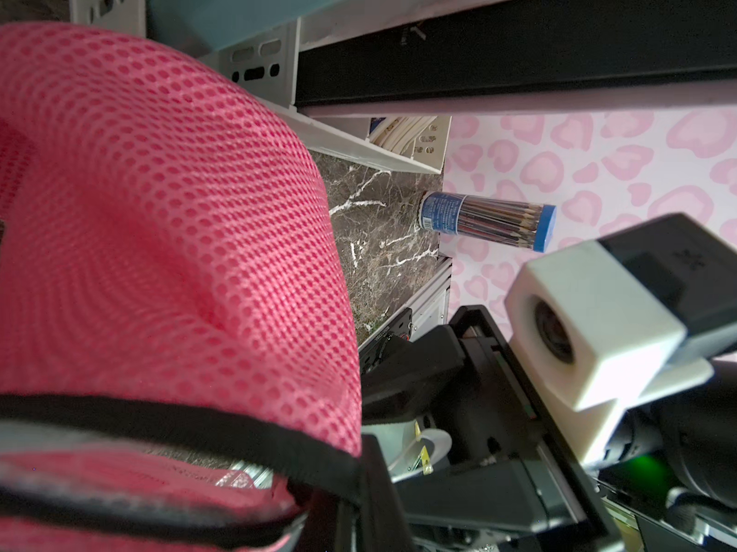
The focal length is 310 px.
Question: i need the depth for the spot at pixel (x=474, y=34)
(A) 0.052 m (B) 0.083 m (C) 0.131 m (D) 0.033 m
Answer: C

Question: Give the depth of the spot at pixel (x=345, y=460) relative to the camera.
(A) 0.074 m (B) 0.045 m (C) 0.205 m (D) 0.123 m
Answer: A

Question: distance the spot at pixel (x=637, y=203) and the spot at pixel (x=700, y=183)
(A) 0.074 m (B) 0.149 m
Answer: A

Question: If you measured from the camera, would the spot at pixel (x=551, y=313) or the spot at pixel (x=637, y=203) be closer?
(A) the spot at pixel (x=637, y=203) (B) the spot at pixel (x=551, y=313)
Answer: B

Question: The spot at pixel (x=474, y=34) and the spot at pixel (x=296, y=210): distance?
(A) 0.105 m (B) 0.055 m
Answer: A

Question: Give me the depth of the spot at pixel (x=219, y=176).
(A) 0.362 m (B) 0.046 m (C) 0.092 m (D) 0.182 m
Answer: C

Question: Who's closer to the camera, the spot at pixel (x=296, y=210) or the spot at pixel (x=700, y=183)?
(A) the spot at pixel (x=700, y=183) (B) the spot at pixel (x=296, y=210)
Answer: B

